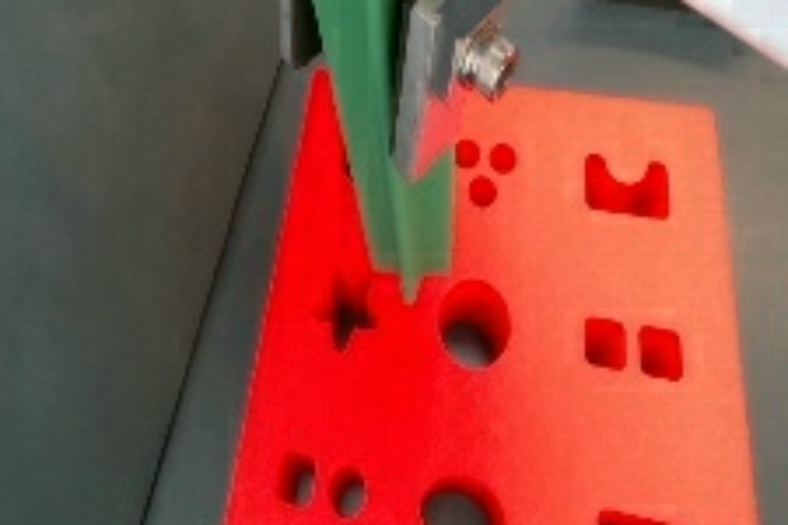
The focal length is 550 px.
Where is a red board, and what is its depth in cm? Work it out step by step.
Pixel: (600, 407)
Endpoints: (260, 360), (737, 360)
Apparent size = 737 − 260 = 477 px
True size ≈ 22.9 cm
Distance = focal length × true size / apparent size = 550 × 22.9 / 477 = 26.4 cm
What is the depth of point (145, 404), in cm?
31.8
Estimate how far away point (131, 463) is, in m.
0.309
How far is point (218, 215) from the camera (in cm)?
36.3
